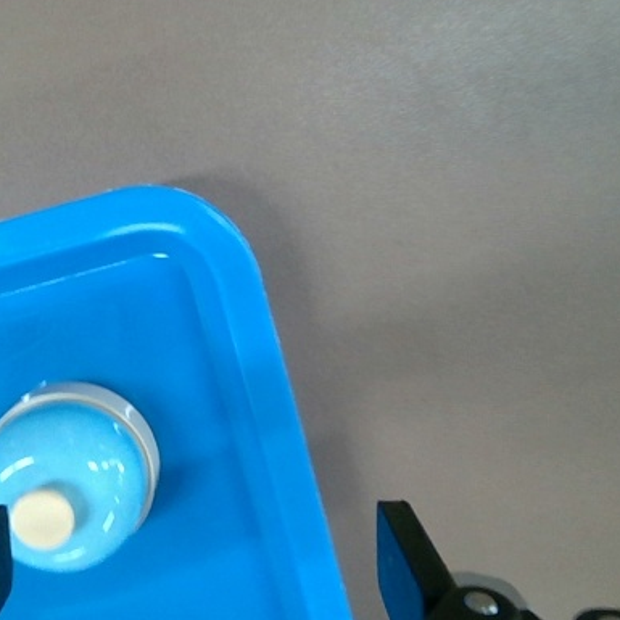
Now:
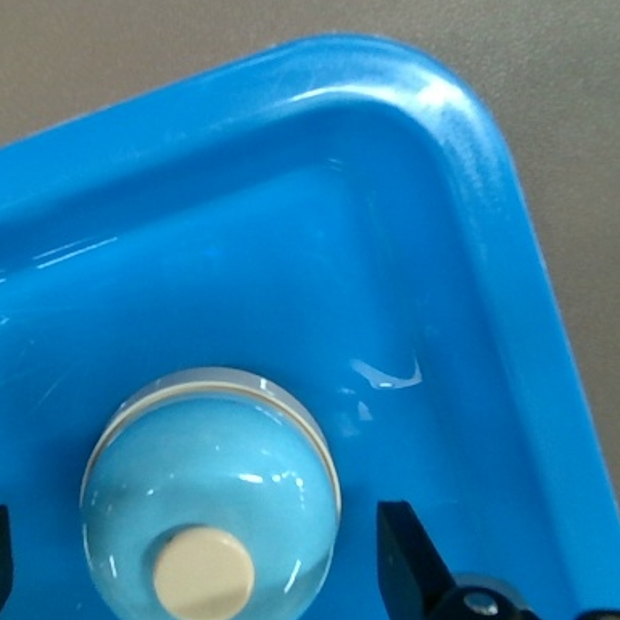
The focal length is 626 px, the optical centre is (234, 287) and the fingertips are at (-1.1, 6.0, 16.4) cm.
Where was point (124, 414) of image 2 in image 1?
[16, 409]
